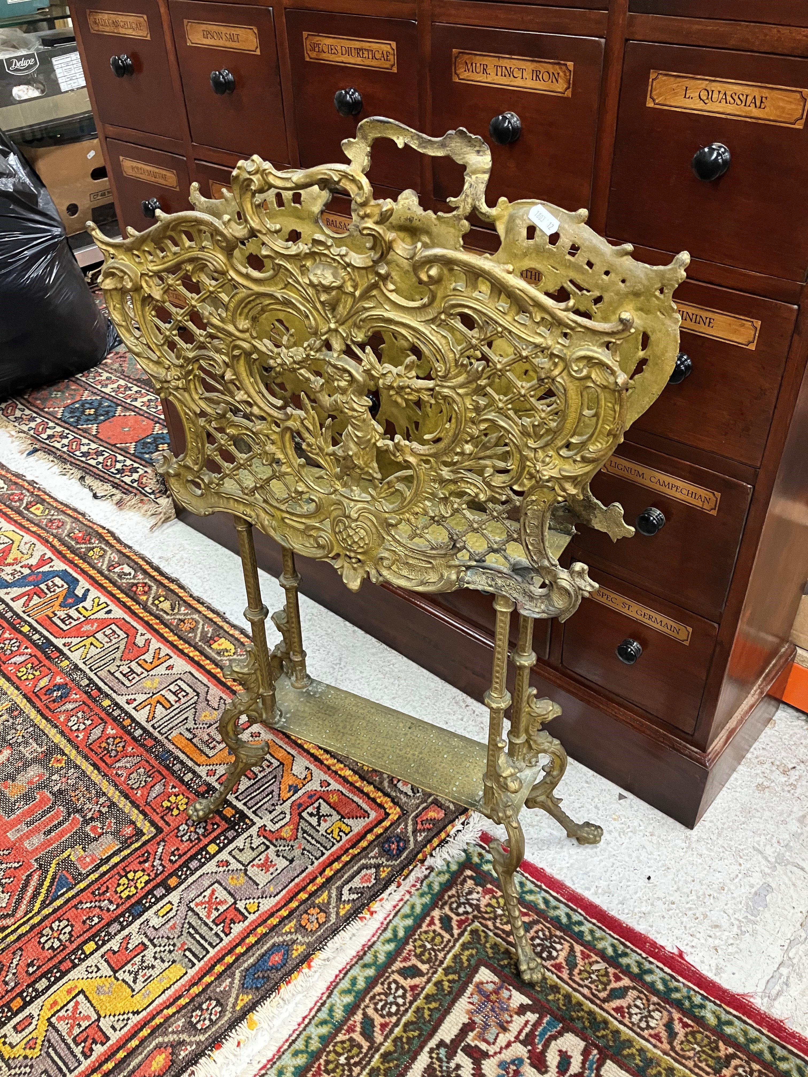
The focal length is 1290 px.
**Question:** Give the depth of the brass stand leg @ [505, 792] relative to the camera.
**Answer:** 4.3 ft.

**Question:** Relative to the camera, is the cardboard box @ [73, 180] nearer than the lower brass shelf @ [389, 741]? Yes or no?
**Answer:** No.

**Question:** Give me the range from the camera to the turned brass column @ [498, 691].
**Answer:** 4.2 ft.

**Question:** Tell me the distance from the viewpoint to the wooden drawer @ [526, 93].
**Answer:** 4.1 ft.

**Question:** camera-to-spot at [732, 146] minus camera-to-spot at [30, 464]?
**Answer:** -3.7 ft.

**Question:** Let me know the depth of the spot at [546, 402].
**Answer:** 3.6 ft.

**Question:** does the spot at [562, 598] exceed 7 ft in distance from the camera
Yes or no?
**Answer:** No.

